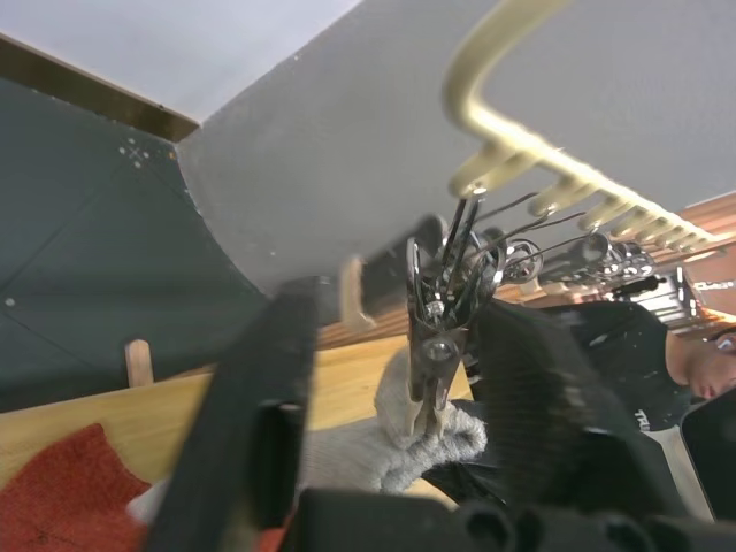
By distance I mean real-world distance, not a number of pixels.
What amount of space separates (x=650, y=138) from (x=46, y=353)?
3.216 feet

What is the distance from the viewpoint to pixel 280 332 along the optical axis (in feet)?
0.25

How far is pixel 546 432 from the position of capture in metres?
0.07

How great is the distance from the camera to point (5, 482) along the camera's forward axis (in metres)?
0.21

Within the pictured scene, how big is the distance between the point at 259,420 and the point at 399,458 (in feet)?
0.22

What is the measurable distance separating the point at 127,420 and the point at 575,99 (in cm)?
60.9

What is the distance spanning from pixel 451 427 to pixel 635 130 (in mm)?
558

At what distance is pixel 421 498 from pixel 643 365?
1.08m

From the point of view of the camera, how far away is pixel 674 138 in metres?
0.52

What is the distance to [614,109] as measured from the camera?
560 millimetres

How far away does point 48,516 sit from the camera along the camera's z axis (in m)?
0.21

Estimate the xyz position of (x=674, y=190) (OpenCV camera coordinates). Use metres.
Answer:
(0.356, -0.099, 0.515)

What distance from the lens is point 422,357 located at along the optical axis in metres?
0.10

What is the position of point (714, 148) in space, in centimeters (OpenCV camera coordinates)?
(38.9, -14.2, 49.7)

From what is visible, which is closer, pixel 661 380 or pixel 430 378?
pixel 430 378

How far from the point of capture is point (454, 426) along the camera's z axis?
0.12 meters

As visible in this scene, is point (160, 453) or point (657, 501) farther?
point (160, 453)

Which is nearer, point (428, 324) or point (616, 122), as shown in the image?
point (428, 324)

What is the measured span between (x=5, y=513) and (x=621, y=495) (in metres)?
0.25

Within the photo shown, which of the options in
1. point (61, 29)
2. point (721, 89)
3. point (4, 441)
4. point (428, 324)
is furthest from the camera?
point (61, 29)

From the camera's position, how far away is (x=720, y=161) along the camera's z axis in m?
0.49

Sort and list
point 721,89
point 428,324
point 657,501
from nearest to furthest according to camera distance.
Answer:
point 657,501
point 428,324
point 721,89

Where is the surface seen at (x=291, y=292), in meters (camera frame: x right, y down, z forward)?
(-0.015, 0.003, 0.088)
